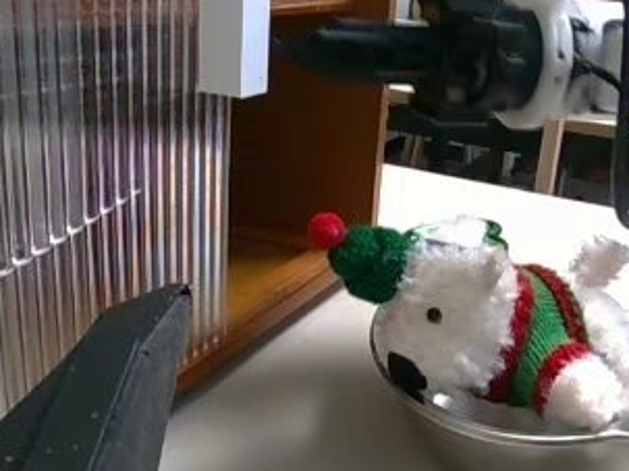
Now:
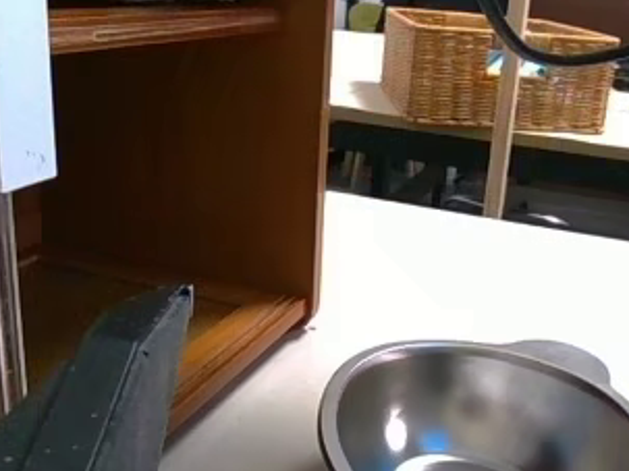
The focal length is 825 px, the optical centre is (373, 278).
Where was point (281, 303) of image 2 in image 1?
hidden
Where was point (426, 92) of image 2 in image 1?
hidden
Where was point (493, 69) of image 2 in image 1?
hidden
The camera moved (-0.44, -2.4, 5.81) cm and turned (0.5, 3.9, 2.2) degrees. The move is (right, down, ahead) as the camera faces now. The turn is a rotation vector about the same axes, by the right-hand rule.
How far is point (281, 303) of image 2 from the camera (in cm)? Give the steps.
In image 1: hidden, so can't triangulate
Depth ≈ 43.3 cm
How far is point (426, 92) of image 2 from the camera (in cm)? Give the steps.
In image 1: hidden, so can't triangulate
Depth ≈ 103.3 cm
